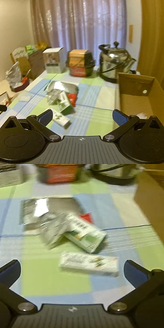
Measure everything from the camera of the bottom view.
(1) From the image, estimate how long the flat white box near (89, 264) really is. Use a full sentence.
Solution: The object referred to as the flat white box near (89, 264) is roughly 127 mm long.
(2) please estimate depth for the silver foil pouch near (50, 209)
Use a full sentence.
Solution: As far as I can tell, the silver foil pouch near (50, 209) is 417 mm from the camera.
(3) open gripper how much for the flat white box near (89, 264)? Use a full sentence.
Solution: Width-wise, the flat white box near (89, 264) comes in at 41 mm.
(4) Work out how far the green-and-white box near (86, 235) is from the flat white box near (89, 264). Use a full sentence.
Solution: Going straight from the green-and-white box near (86, 235) to the flat white box near (89, 264) covers 74 mm.
